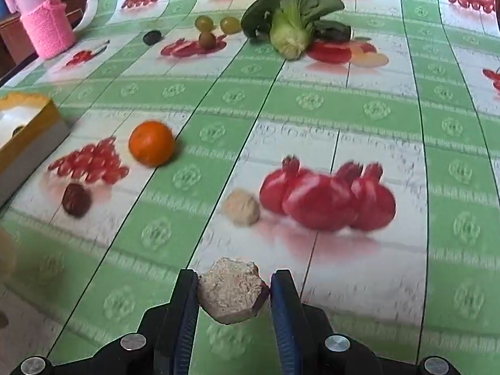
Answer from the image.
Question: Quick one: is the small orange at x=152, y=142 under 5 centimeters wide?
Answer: Yes.

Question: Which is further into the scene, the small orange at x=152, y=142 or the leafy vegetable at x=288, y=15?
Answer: The leafy vegetable.

